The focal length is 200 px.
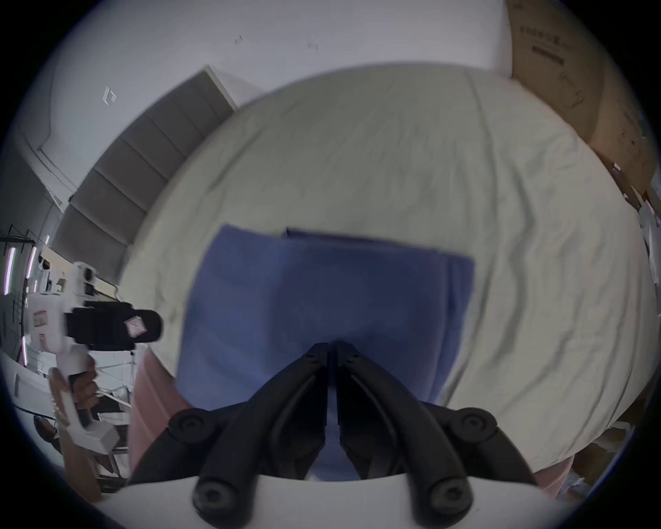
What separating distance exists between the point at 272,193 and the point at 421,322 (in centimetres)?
24.0

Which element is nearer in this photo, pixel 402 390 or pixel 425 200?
pixel 402 390

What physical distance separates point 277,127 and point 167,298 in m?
0.417

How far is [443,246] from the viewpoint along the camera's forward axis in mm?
150

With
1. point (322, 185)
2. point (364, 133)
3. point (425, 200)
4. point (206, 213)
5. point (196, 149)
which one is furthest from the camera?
point (196, 149)

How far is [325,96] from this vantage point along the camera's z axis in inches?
15.31

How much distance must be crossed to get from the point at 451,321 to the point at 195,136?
110.2 centimetres

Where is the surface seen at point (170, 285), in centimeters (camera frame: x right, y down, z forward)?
(-26.5, 3.4, 25.3)

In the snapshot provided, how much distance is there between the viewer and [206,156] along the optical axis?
1.573 ft

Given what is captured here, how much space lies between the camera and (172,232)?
329 mm

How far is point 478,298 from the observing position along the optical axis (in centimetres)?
12.3

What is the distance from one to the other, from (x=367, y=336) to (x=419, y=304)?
40 mm

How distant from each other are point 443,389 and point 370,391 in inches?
3.43

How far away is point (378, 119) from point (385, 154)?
4.35 inches

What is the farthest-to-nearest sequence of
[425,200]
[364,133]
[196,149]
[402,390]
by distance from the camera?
[196,149] → [364,133] → [425,200] → [402,390]

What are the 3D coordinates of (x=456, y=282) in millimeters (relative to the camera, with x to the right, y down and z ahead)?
(94, 13, 126)

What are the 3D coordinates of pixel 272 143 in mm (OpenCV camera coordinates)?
(-115, -242, 332)

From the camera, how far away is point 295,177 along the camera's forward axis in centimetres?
25.1

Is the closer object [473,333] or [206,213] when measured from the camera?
[473,333]

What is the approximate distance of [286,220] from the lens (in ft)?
0.718

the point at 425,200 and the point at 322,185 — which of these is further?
the point at 322,185

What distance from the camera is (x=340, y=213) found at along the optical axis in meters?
0.199

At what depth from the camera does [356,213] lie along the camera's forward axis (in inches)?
7.59
